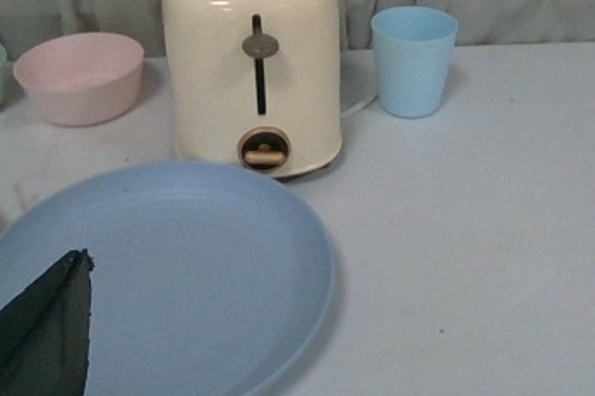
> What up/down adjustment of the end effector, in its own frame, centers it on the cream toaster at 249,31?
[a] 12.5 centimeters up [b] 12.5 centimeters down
b
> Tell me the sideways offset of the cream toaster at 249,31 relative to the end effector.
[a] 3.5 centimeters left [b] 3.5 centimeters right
a
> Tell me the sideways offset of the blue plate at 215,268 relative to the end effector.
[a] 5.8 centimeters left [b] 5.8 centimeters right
a
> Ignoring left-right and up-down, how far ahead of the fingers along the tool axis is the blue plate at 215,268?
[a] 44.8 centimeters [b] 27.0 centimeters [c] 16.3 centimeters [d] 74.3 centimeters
b
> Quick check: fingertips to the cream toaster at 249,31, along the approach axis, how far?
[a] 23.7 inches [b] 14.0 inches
b
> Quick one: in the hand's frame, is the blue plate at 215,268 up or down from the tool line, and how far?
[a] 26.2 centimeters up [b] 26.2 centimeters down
b
